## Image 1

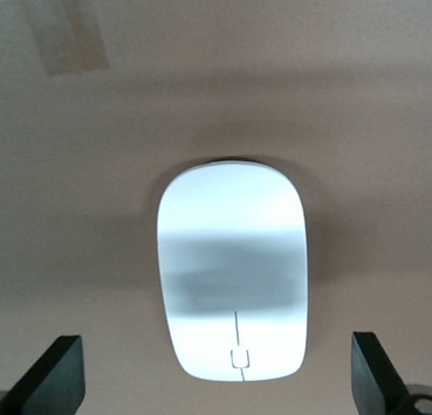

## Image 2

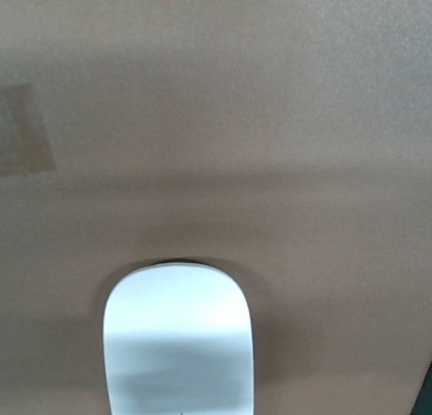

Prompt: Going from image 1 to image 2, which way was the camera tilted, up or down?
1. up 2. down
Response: 1

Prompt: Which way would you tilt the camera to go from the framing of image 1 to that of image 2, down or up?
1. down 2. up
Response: 2

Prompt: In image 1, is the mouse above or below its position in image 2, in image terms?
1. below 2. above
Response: 2

